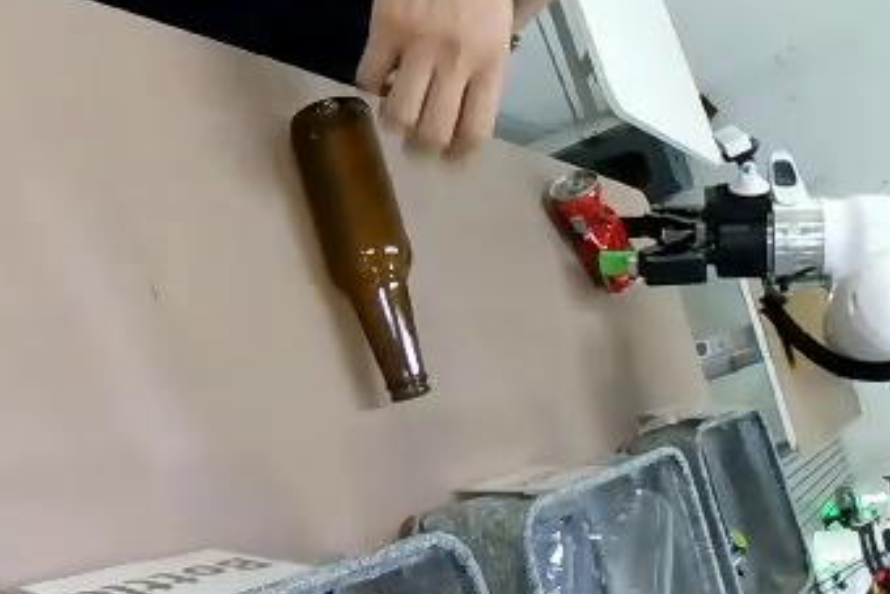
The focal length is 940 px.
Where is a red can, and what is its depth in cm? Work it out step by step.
Location: (585, 215)
Endpoints: (563, 175), (626, 287)
Apparent size = sqrt((626 - 563)**2 + (287 - 175)**2) = 129 px
Real size ~ 12.8 cm
Distance from the camera = focal length * real size / apparent size = 940 * 12.8 / 129 = 93.3 cm
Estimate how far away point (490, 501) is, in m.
0.580
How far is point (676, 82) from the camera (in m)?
1.732
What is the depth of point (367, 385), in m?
0.584
